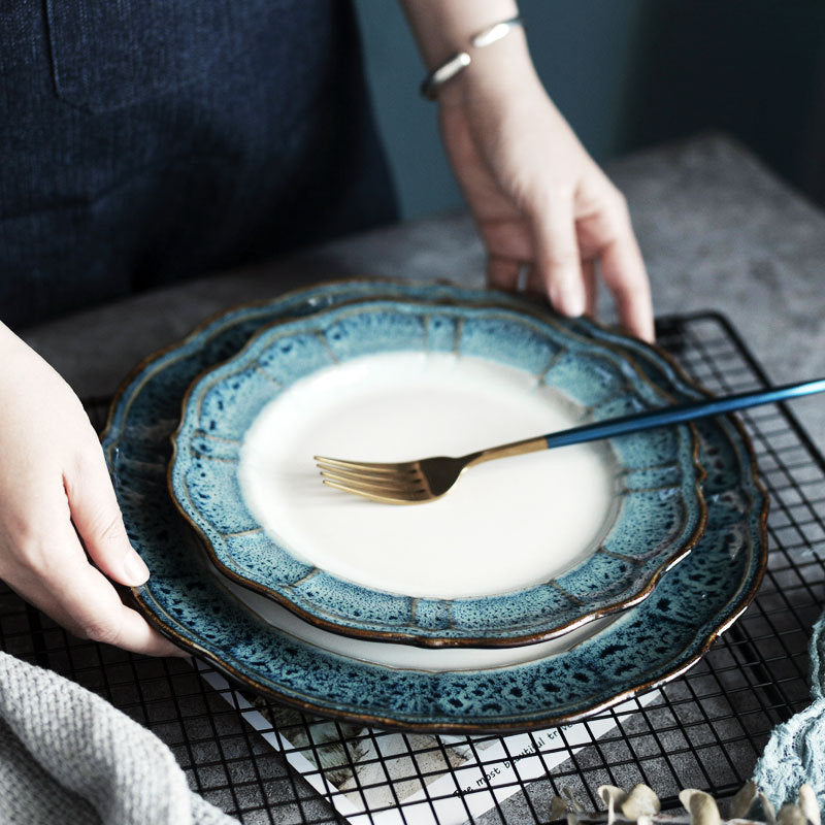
Based on the photo, the length of the stacked plate at pixel (449, 564) is estimated at 25.8 cm.
Along its longest axis, the silver bracelet measures 6.1 cm.
Measured from the camera, the farther of the stacked plate at pixel (449, 564) and the silver bracelet is the silver bracelet.
The longest side of the plate at pixel (423, 694) is approximately 22.3 cm.
